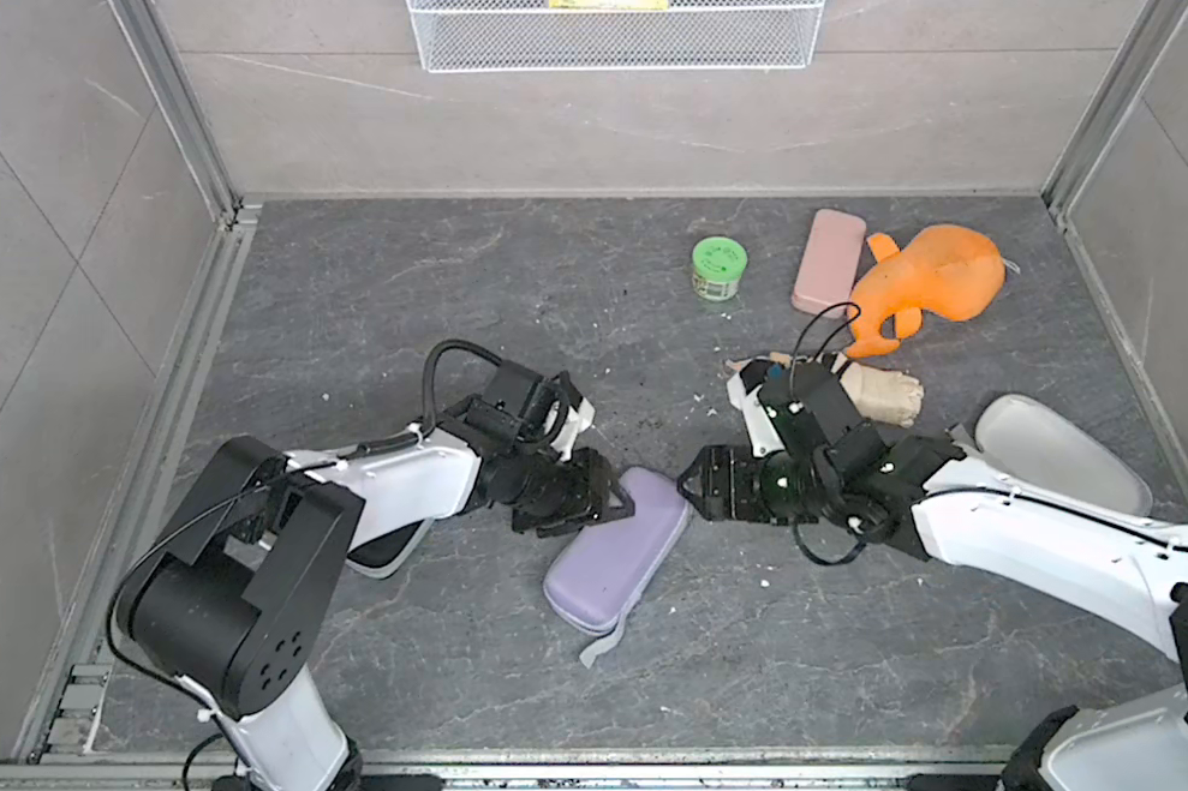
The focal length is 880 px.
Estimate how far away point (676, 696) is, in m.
0.824
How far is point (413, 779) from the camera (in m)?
0.770
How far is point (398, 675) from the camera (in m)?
0.835
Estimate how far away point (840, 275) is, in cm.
111.0
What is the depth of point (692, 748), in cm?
80.3
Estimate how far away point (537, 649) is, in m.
0.851
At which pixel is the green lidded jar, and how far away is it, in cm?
(720, 262), 110.2 cm
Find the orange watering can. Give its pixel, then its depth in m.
(955, 271), 1.056 m
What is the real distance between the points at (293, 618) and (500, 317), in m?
0.642
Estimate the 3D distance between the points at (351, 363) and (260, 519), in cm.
54.4
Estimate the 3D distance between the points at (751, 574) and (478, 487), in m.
0.351
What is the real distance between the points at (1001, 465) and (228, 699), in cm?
83.2
